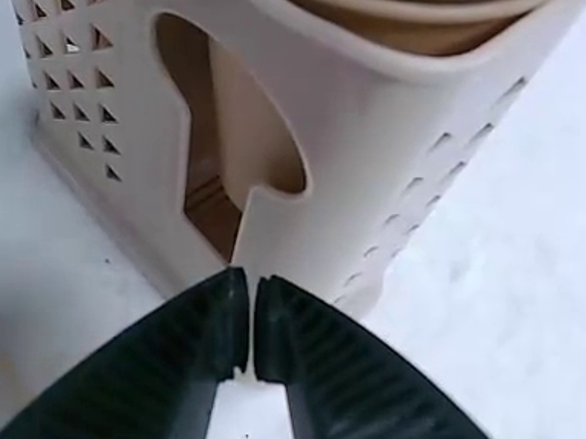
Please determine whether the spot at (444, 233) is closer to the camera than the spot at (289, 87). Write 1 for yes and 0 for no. 0
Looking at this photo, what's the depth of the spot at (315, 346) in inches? 4.5in
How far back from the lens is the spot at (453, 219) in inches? 11.0in
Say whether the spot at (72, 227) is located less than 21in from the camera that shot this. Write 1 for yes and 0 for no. 1
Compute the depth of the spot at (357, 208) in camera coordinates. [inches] 5.4in
